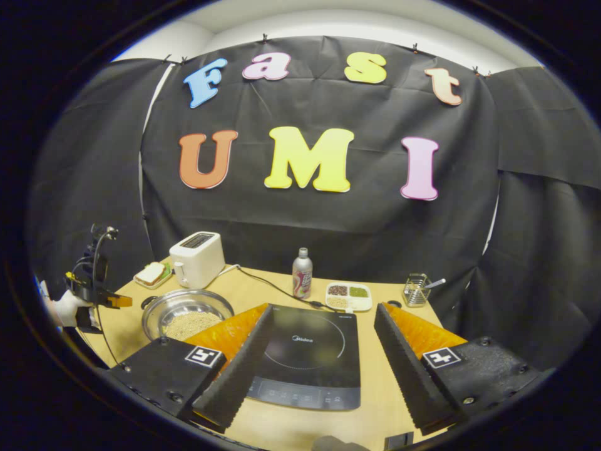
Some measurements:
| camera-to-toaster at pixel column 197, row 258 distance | 621mm |
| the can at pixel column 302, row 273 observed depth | 625mm |
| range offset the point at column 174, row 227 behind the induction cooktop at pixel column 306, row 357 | 609mm |
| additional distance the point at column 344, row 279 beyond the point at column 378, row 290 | 215mm |
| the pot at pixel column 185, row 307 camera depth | 475mm |
